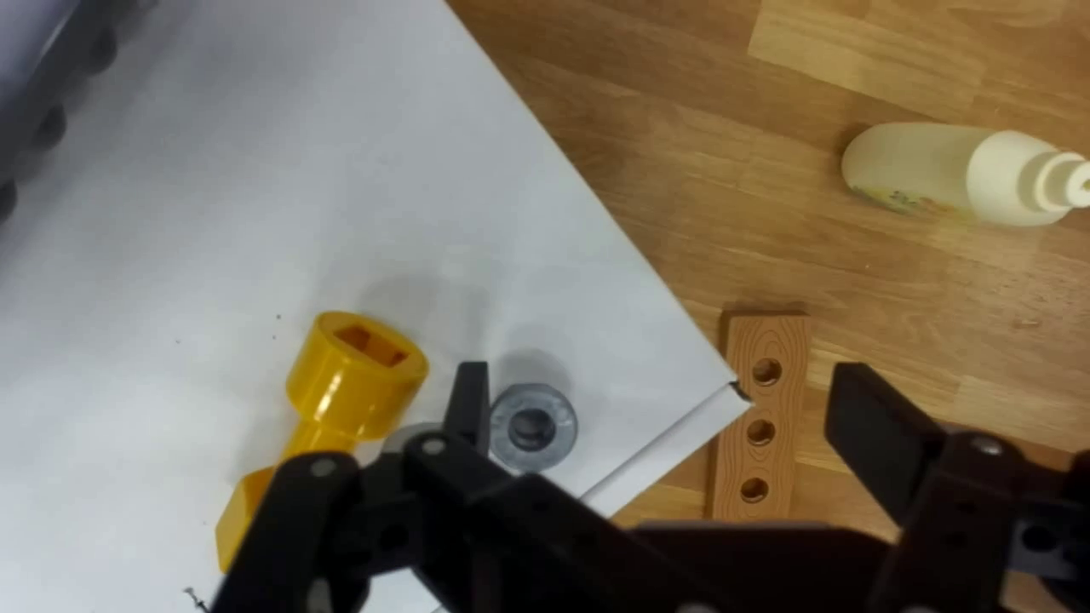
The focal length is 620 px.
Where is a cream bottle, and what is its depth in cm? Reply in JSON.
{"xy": [944, 174], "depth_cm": 22.1}
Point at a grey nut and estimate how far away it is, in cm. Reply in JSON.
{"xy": [562, 429], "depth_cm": 16.6}
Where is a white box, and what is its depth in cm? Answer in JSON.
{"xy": [384, 179], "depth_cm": 15.6}
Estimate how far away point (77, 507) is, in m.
0.172
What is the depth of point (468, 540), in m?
0.096
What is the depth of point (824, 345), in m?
0.301
